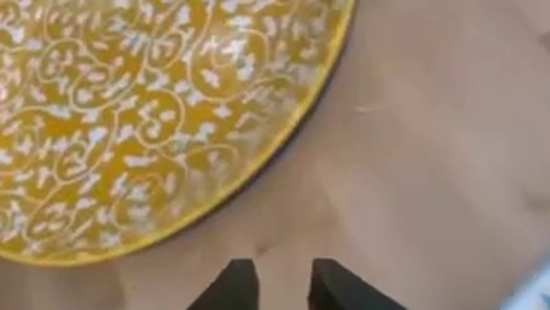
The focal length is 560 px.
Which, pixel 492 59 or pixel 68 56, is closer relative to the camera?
pixel 492 59

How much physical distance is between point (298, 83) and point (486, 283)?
9.2 cm

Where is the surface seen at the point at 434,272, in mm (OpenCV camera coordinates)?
(49, 36, 175)

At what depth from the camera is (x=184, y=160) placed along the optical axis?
222 mm

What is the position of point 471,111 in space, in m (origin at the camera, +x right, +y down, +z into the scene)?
(0.065, -0.014, 0.192)

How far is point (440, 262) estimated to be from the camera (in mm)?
176

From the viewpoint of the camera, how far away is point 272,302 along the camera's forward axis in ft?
0.631

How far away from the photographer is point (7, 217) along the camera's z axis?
23.4 centimetres

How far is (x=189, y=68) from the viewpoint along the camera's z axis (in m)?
0.241

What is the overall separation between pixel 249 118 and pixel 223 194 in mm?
37

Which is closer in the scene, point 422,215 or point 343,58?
point 422,215

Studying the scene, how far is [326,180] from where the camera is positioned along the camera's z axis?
203 mm

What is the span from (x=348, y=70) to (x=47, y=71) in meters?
0.147

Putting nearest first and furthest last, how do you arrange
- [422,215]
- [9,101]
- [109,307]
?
[422,215]
[109,307]
[9,101]

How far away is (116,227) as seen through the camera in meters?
0.214

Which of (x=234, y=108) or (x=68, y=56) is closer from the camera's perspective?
(x=234, y=108)

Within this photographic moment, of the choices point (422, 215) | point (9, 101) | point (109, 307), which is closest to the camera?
point (422, 215)

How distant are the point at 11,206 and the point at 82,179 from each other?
0.034 meters

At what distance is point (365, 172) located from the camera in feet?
0.652

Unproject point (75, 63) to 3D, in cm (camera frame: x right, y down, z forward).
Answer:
(-9.5, -4.3, 26.7)

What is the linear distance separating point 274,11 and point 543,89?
106mm

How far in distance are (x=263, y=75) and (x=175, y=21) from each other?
0.058 meters

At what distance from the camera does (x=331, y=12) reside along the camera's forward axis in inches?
8.19
